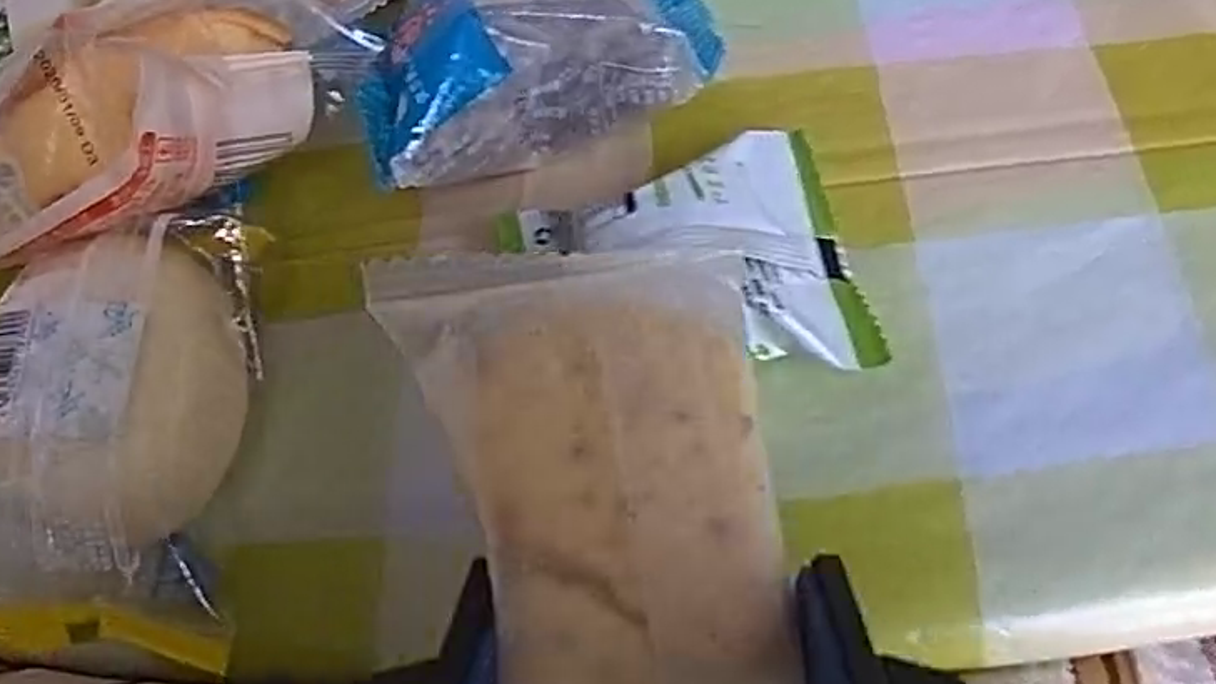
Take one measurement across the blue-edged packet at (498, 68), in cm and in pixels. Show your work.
Real size ≈ 8.0 cm
Edges: (359, 109), (707, 9)
Size in pixels = √((707 − 359)² + (109 − 9)²) = 362 px
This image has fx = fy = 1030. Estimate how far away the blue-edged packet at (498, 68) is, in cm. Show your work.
Distance = focal length × real size ÷ size in pixels = 1030 × 8.0 ÷ 362 = 22.8 cm
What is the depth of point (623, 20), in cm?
21.3
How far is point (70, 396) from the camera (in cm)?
18.7
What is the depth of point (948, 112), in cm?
23.4
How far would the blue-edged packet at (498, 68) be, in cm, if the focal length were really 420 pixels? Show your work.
Distance = focal length × real size ÷ size in pixels = 420 × 8.0 ÷ 362 = 9.3 cm
